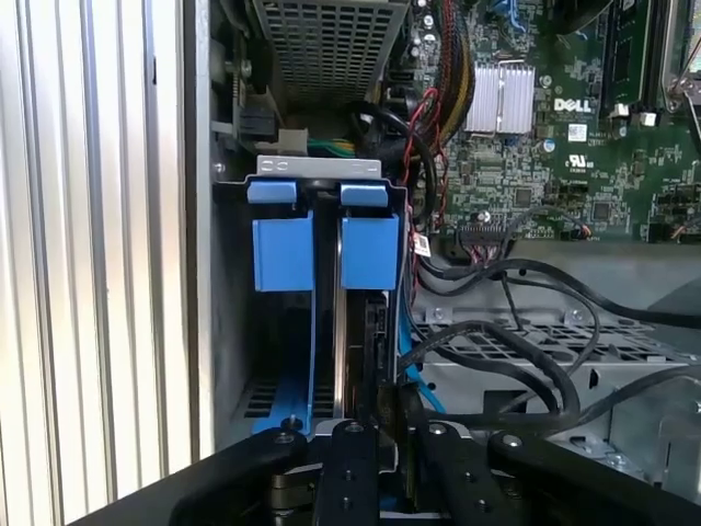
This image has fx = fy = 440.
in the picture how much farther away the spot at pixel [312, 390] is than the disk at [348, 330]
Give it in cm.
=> 3.2 cm.
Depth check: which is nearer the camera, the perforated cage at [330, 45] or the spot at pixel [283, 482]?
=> The spot at pixel [283, 482].
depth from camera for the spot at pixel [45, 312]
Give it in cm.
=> 30.1 cm.
